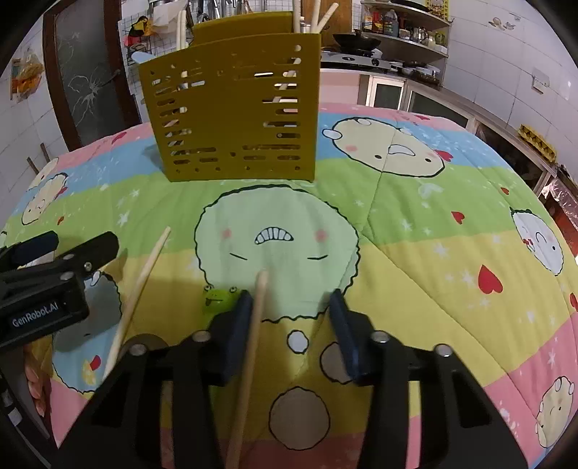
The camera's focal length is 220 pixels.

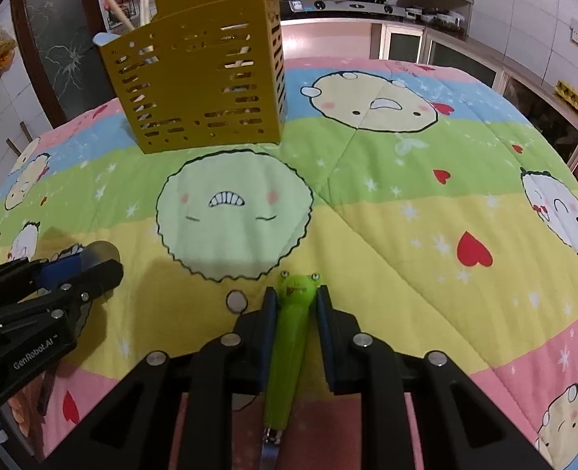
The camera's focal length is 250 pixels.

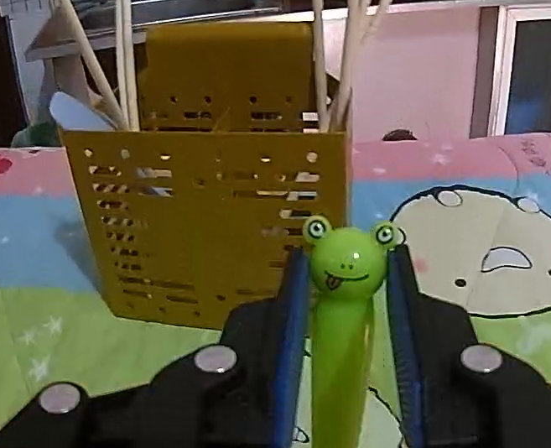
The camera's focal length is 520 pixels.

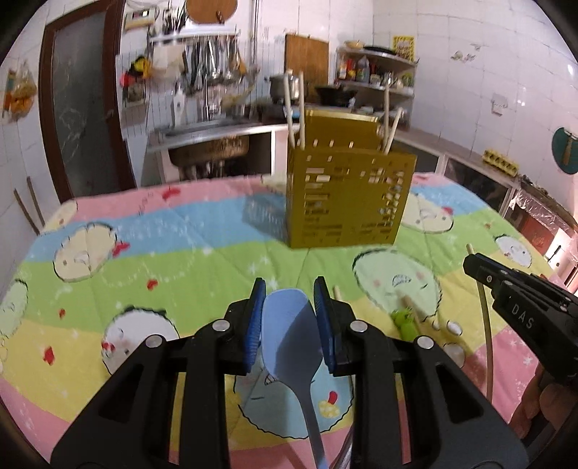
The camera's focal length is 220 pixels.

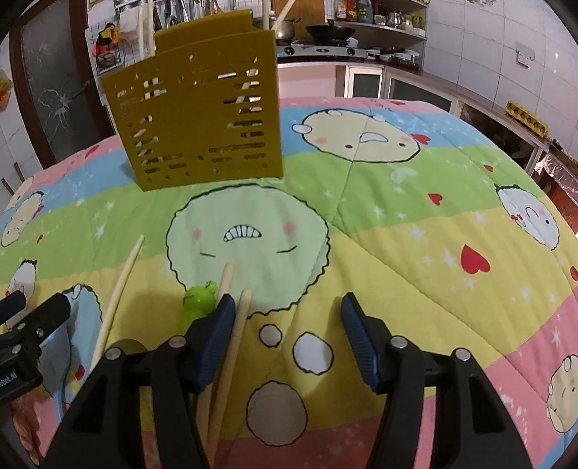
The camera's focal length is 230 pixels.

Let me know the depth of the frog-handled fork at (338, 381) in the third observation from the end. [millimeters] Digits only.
131

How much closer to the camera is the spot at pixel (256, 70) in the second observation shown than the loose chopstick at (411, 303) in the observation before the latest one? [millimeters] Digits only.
56

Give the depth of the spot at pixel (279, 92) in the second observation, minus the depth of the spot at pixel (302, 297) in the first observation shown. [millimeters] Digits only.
61

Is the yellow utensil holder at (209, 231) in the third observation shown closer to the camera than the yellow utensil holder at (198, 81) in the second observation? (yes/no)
no

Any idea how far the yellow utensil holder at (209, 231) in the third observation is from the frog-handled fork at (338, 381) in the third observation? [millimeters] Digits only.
156

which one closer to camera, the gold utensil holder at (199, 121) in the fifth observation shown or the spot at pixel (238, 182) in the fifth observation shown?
gold utensil holder at (199, 121) in the fifth observation shown

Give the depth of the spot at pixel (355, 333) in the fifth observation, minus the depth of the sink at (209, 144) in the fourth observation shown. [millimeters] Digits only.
-888

